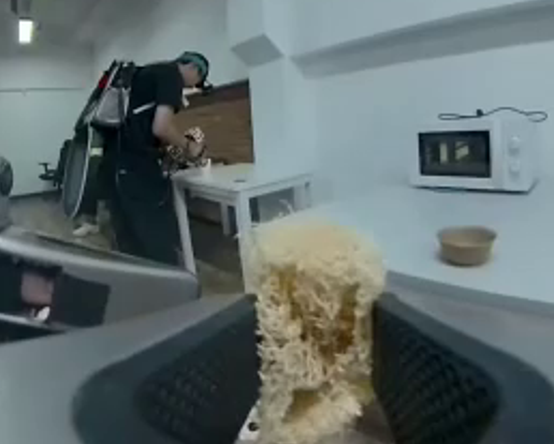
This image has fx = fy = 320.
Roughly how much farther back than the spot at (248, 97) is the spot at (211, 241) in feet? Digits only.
1.7
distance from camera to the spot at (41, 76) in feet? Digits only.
16.4
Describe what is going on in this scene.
A gripper with dark textured pads is holding a pale, shaggy, fibrous object near a white table. On the table are a white appliance and a small brown container. In the background, a person in dark clothes with gear on their back is leaning over another white table.
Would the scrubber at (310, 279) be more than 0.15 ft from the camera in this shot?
yes
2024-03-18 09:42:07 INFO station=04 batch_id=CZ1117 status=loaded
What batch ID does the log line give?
CZ1117
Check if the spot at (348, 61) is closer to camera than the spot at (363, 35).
no
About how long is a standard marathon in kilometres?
About 42 km
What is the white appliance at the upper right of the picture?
A microwave oven
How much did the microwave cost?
Can't tell from the photo.
